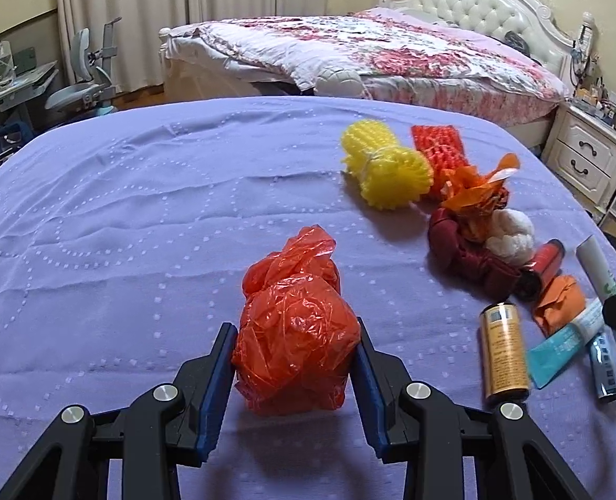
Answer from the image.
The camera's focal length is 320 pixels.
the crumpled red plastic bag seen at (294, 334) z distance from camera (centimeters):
9
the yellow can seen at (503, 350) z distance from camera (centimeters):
13
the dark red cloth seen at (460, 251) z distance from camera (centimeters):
18
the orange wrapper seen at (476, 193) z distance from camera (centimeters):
17
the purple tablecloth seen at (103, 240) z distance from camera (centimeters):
19
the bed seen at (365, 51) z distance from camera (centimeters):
65
